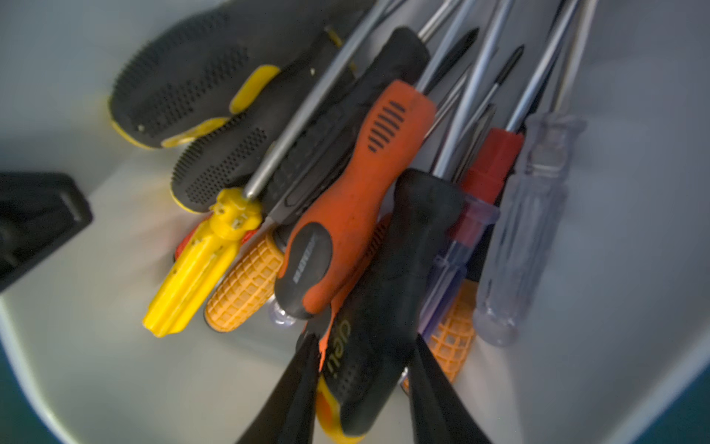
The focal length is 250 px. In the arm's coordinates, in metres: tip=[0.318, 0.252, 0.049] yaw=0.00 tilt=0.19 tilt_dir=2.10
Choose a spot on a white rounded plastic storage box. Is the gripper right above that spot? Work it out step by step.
White rounded plastic storage box: at (60, 307)
Going straight down, the gripper lands at: (366, 360)
Offset right in the picture ≈ -0.115 m
Offset up in the picture ≈ 0.018 m
Picture right, in the arm's axes = (cos(yaw), sin(yaw)) = (cos(0.00), sin(0.00)) = (1.000, 0.000)
Picture up, in the arm's axes = (-sin(yaw), cos(yaw)) = (0.000, 1.000)
Move = offset right × picture right + offset up × picture up = -0.115 × (1.000, 0.000) + 0.018 × (0.000, 1.000) = (-0.115, 0.018) m
Goal = tip + move = (0.318, 0.252) + (-0.115, 0.018) = (0.203, 0.270) m
Distance to move = √((-0.115)² + 0.018²) = 0.116 m
Lined up (within 0.02 m)? 0.116 ≥ 0.02, so no
